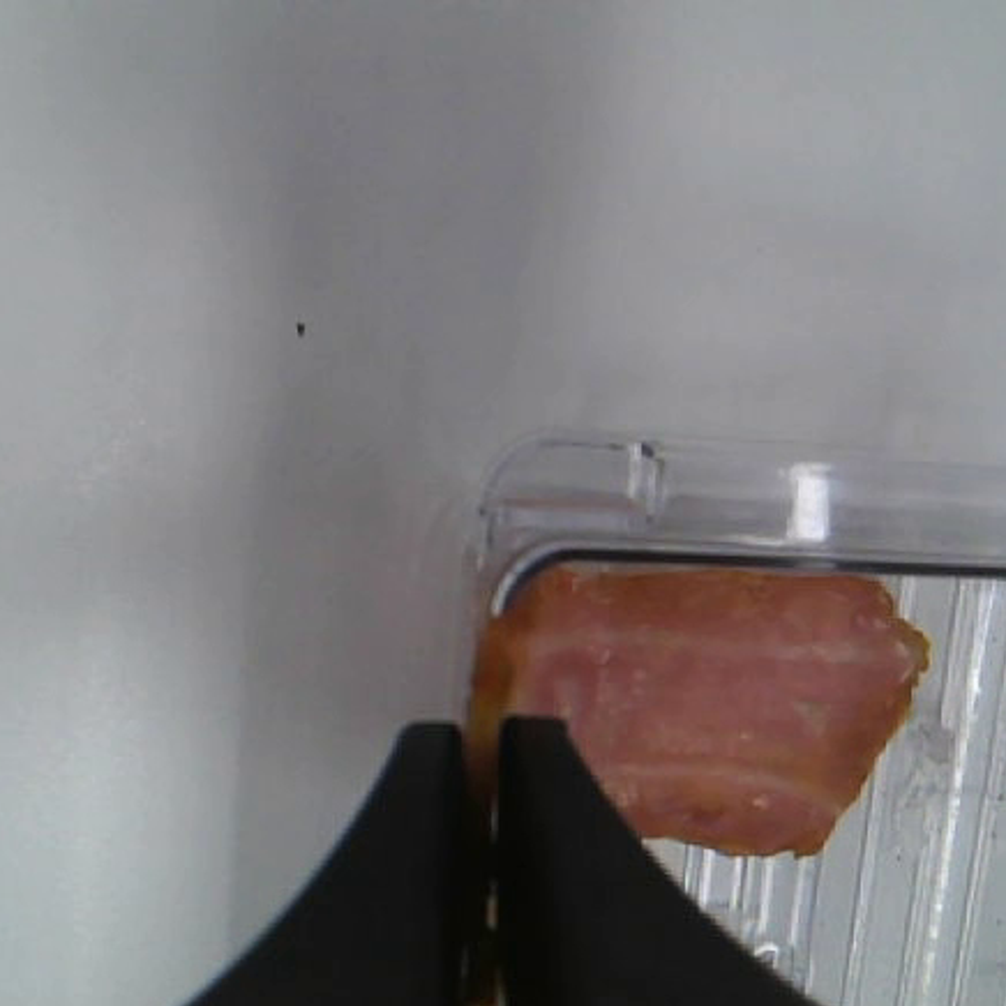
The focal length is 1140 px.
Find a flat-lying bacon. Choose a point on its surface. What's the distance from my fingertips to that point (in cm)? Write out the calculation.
Where the fingertips would meet: pixel (475, 802), depth ≈ 12.1 cm
Flat-lying bacon: pixel (734, 702), depth ≈ 18.8 cm
Forward = object depth − fingertip depth = 18.8 − 12.1 = 6.7 cm
Right of the fingertips ≈ 4.3 cm
Down from the fingertips ≈ 0.1 cm
Distance = √(forward² + right² + down²) = √(6.7² + 4.3² + 0.1²) = 8.0 cm
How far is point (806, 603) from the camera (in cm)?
18.9
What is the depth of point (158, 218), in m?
0.164
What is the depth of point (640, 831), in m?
0.190
